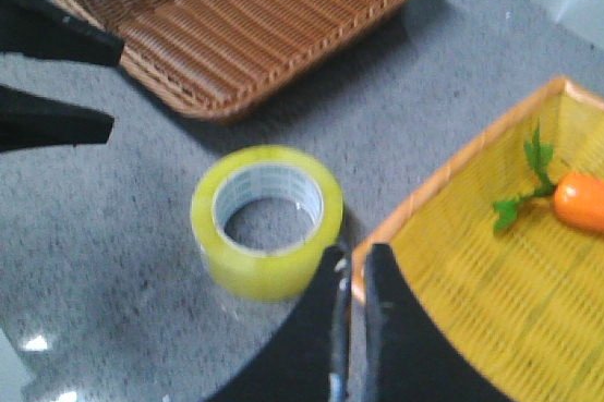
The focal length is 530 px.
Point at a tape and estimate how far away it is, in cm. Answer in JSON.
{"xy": [260, 171], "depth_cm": 42.3}
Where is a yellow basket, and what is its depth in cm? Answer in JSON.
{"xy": [551, 307], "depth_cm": 40.4}
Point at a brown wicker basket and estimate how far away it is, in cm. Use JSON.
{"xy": [226, 7], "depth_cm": 58.4}
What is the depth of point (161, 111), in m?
0.500
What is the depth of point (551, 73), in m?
0.581
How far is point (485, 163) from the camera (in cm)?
42.9
